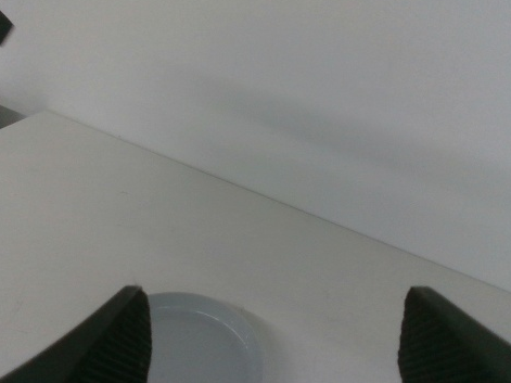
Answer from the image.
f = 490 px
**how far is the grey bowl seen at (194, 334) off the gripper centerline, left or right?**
7.1 centimetres left, roughly.

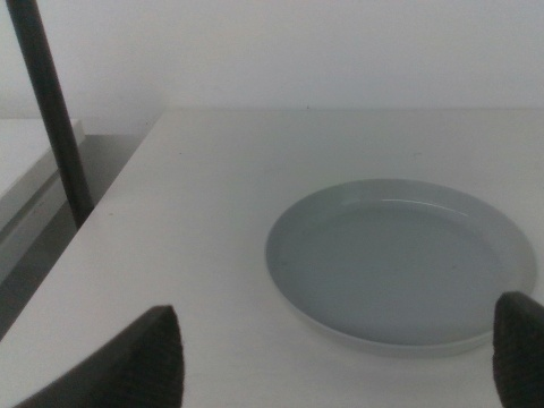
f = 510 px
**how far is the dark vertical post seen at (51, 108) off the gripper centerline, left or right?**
21.1 centimetres left, roughly.

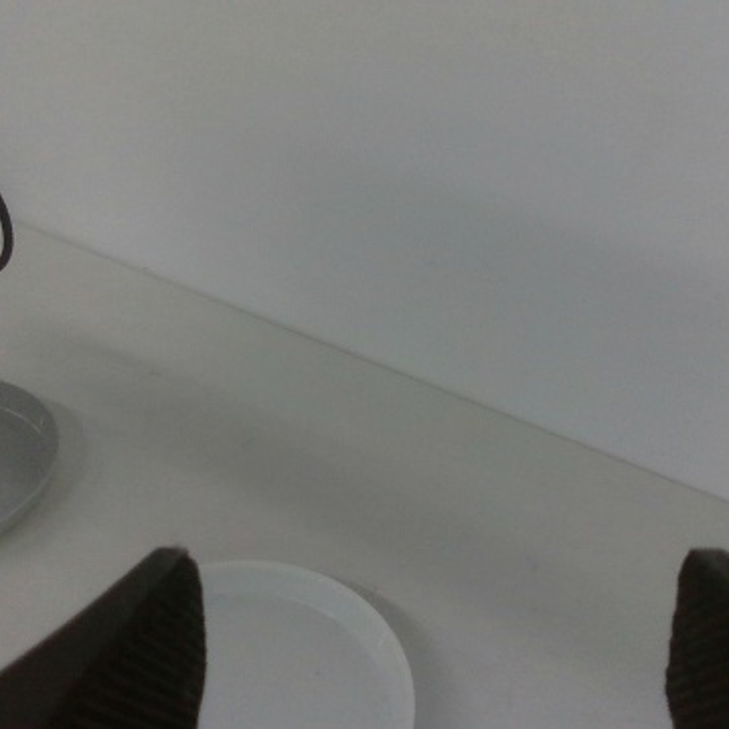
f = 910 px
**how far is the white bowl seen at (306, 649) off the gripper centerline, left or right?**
5.9 centimetres left, roughly.

